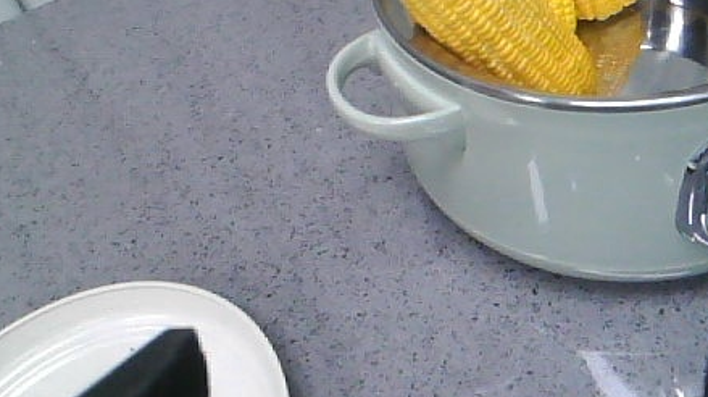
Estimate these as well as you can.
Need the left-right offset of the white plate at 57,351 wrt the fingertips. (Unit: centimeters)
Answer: My estimate is 19.8 centimeters to the left.
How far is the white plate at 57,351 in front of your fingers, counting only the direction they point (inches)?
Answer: 9.7 inches from the fingertips.
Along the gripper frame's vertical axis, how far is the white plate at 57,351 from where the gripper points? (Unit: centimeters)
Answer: Go 16.1 centimeters down.
